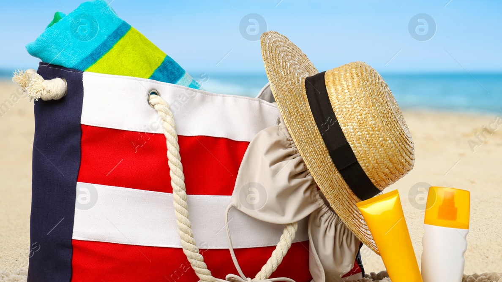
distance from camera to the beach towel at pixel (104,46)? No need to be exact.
96 cm
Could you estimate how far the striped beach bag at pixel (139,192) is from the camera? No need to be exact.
92 cm
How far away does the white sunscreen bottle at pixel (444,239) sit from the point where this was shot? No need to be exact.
94 cm
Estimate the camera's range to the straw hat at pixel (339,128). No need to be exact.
96 cm
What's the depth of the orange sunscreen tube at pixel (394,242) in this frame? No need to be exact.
94 cm
